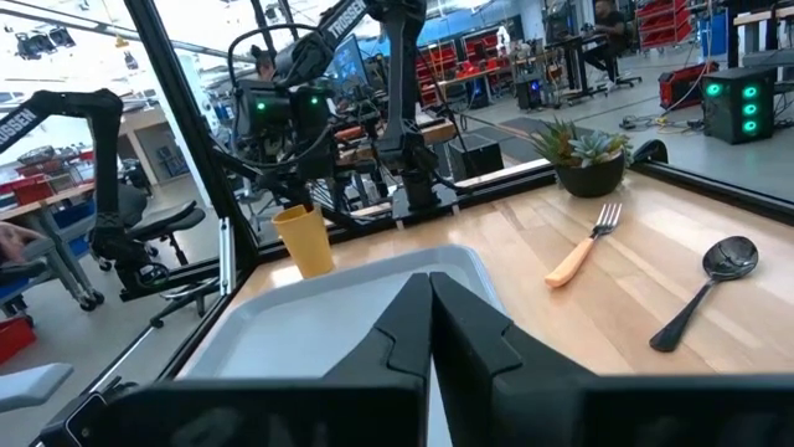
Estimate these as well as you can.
If the spoon at <732, 256> tows the tan handle at <558, 278> behind it, which way is the pair heading in the image, right or left?
Answer: right
Splitting the image down the middle, would the left piece hold more or less of the spoon at <732, 256> than the right piece?
Answer: less
To centre the tan handle at <558, 278> by trimming the frame, which side should I trim, right or left?
Answer: left
